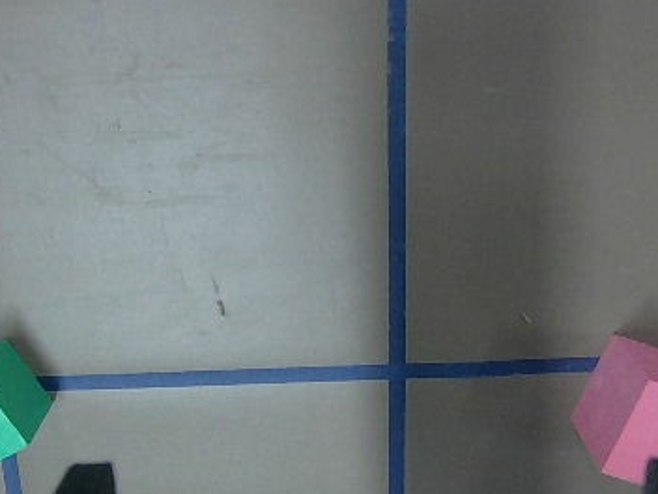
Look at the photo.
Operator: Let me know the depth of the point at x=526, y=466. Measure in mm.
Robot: 539
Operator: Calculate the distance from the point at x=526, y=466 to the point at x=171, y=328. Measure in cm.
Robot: 23.3
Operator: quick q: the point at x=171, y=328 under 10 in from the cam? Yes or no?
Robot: No.
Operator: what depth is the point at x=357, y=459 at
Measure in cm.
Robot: 53.6
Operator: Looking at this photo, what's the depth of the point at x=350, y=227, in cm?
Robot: 49.1
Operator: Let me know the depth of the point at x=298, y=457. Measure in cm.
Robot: 53.5
